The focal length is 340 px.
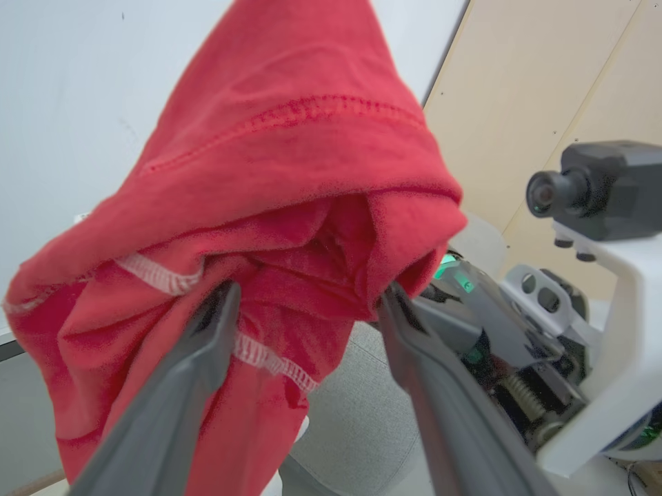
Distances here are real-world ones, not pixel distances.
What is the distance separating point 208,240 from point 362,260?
43 millimetres

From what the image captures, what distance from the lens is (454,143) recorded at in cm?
161.9

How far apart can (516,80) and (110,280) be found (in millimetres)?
1716

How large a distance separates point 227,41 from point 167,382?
0.286 ft

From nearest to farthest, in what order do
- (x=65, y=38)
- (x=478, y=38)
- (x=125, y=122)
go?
1. (x=65, y=38)
2. (x=125, y=122)
3. (x=478, y=38)

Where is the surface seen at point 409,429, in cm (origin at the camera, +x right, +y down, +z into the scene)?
(10.0, 23.3, 42.8)

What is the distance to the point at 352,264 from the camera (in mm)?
100

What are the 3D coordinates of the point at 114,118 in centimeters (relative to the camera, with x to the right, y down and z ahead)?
(-35.9, -21.7, 52.8)

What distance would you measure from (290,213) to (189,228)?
0.086ft

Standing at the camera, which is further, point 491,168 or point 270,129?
point 491,168

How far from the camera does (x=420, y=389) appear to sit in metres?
0.075

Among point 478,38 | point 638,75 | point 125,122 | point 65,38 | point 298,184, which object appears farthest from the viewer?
point 478,38

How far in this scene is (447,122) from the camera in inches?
63.23

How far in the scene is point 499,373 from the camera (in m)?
0.134

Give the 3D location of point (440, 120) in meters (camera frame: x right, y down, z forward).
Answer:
(0.502, -0.587, 1.620)

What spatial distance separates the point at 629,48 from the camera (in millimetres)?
1233

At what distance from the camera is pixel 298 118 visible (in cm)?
8.1

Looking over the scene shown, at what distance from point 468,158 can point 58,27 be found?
1546mm

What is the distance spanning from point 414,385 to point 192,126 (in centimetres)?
8.4

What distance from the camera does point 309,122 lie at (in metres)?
0.081

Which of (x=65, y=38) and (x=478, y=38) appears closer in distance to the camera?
(x=65, y=38)

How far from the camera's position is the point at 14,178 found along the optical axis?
17.34 inches
